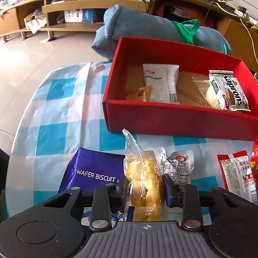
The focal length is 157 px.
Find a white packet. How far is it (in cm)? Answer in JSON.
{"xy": [160, 84], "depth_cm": 25.5}
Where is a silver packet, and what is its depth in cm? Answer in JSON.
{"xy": [176, 165], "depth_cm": 19.9}
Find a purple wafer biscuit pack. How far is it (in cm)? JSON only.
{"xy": [95, 170], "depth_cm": 17.7}
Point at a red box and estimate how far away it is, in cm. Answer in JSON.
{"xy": [189, 121], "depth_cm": 20.3}
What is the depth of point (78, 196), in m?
0.082
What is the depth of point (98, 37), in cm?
27.5
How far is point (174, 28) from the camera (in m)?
0.313
